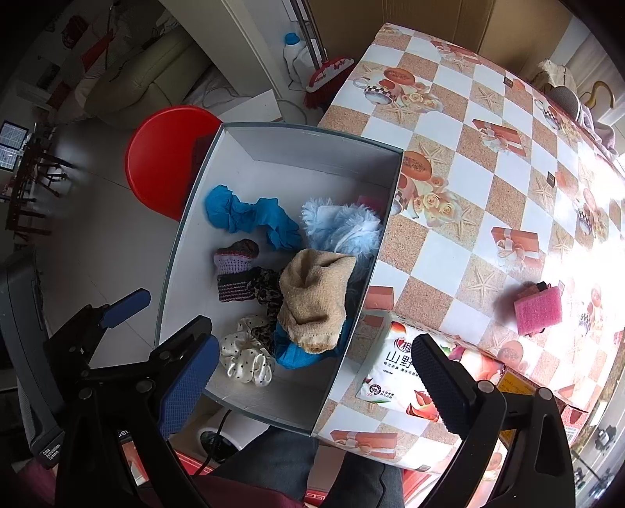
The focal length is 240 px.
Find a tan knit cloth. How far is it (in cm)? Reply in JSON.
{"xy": [313, 283], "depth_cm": 17.3}
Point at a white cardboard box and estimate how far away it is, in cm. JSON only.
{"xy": [293, 165], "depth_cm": 30.5}
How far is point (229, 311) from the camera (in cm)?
31.7
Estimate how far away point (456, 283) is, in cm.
26.6
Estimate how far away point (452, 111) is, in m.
0.271
